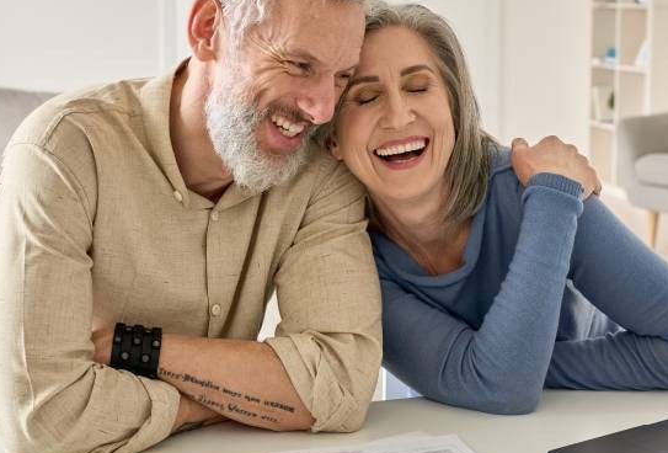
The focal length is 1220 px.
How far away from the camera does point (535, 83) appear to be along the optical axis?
27.9 feet

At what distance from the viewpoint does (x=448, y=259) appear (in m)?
1.90

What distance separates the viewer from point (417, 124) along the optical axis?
1.78 m

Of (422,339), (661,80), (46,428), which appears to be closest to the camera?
(46,428)

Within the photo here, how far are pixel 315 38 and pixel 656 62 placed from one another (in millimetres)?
6141

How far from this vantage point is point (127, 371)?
159 centimetres

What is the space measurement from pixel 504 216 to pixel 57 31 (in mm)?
6279

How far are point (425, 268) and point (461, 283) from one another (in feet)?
0.23

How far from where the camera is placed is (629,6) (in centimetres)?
764

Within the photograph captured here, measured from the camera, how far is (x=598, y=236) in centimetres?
178

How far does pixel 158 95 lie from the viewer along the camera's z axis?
1.75 meters

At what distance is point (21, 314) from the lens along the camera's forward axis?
1.52 metres

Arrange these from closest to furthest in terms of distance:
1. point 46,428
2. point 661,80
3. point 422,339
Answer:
point 46,428 → point 422,339 → point 661,80

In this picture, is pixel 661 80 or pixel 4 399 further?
pixel 661 80

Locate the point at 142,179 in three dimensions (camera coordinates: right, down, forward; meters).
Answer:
(-0.26, -0.07, 1.69)

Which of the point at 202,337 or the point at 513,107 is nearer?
the point at 202,337

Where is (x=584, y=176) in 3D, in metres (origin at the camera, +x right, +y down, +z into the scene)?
(0.37, -0.07, 1.75)

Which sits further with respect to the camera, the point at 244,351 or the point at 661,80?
the point at 661,80

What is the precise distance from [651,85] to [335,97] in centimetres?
606

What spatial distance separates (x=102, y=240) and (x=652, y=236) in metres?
5.01

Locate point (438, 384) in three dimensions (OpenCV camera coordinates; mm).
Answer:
(144, 218, 1685)

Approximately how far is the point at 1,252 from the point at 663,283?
3.03 ft

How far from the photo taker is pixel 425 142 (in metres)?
1.79
